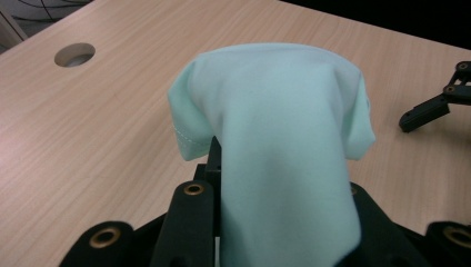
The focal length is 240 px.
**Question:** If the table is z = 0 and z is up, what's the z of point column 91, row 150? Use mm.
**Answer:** ~0 mm.

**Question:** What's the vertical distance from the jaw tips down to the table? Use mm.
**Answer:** ~99 mm.

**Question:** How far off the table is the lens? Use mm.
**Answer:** ~197 mm.

